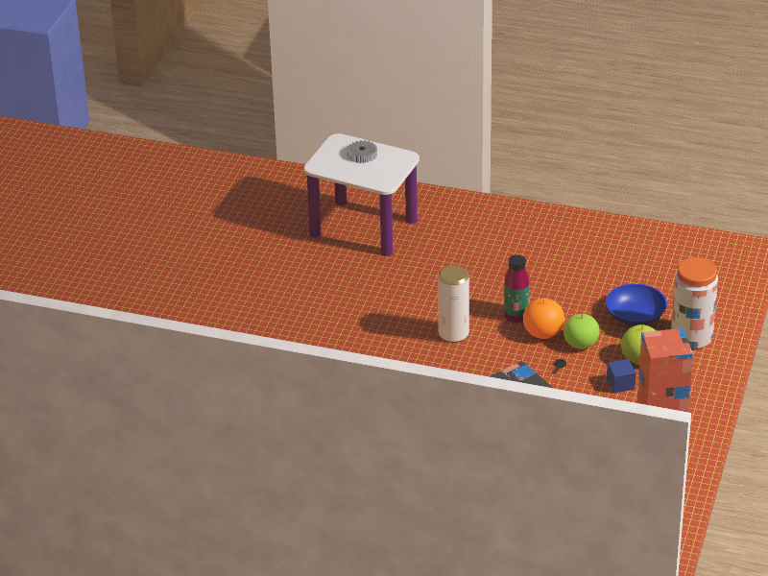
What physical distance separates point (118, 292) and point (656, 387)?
1032 millimetres

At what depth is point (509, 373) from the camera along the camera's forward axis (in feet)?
12.99

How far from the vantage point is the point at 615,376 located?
12.840ft

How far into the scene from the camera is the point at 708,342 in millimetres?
4024

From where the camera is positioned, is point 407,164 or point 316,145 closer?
point 407,164

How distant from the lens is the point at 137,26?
5910mm

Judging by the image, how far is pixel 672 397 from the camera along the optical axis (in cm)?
374.4

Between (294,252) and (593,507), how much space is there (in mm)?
1197

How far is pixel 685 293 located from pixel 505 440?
85.4 cm

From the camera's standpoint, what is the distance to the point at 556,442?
3.17 meters

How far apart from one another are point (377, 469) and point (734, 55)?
305.7 centimetres

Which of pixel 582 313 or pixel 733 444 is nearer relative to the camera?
pixel 582 313

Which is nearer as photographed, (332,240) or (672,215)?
(332,240)

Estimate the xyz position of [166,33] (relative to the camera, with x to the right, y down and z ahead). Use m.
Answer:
(-0.572, -0.671, 6.120)

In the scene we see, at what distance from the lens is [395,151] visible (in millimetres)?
4256

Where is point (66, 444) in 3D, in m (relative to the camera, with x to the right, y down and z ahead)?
(-0.472, 0.234, 3.461)

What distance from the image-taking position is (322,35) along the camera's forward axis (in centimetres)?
531.2

